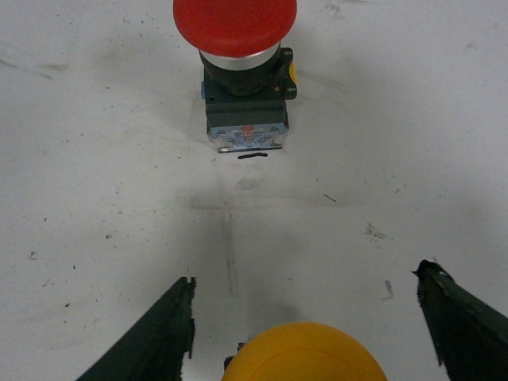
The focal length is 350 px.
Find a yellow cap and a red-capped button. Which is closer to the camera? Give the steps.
Yellow cap: pixel (299, 363), depth ≈ 7.3 cm
Red-capped button: pixel (227, 19), depth ≈ 10.8 cm
Compare the depths: 7.3 < 10.8
Closer: yellow cap
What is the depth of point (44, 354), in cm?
14.7
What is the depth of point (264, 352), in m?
0.075
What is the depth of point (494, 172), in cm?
16.9
